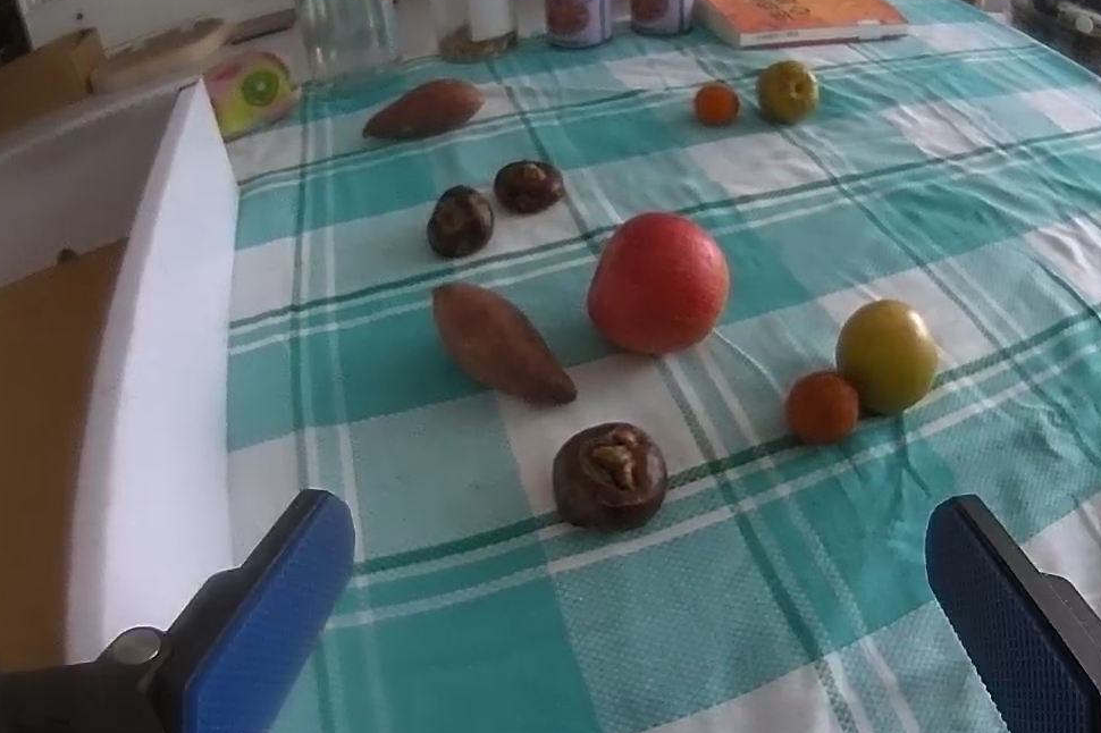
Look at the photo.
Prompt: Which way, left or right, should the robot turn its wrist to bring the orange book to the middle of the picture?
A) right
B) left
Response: A)

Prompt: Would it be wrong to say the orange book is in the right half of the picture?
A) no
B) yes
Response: A)

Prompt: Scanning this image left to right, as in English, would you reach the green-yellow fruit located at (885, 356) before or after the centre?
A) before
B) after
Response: B)

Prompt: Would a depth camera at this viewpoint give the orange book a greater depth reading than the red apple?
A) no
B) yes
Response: B)

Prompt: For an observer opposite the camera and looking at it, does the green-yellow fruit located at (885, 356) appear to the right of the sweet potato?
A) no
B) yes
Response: A)

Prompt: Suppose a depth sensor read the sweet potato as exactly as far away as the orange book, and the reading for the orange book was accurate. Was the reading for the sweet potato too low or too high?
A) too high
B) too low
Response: A)

